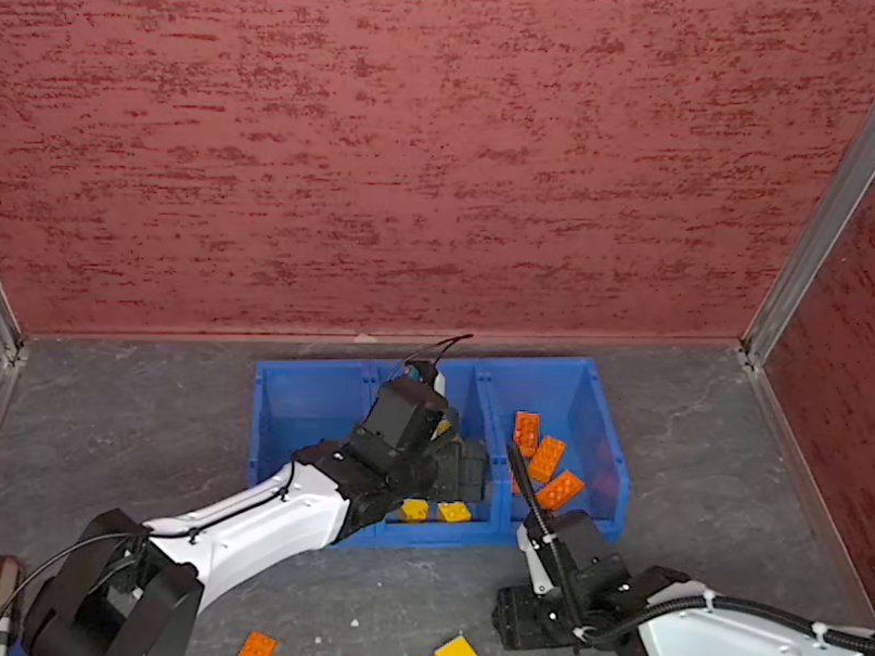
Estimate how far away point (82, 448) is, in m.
1.108
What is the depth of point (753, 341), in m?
1.249
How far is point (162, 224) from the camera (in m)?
1.104
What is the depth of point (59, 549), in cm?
100.9
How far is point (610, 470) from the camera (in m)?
0.966
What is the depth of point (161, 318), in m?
1.244
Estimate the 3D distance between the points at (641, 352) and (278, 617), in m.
0.698
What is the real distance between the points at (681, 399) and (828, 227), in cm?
29.9
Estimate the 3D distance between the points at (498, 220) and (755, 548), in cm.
54.9
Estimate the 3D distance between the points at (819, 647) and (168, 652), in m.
0.424
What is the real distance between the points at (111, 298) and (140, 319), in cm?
5.6
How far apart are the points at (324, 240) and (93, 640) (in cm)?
73.3
